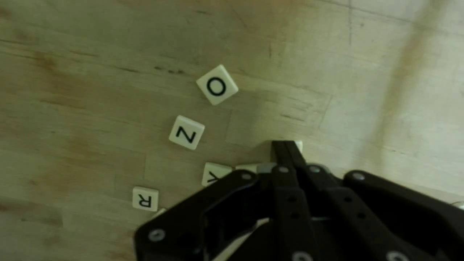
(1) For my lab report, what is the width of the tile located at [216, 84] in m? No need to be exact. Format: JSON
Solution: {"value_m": 0.02}
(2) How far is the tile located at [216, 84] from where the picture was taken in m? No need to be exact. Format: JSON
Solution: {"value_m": 0.16}
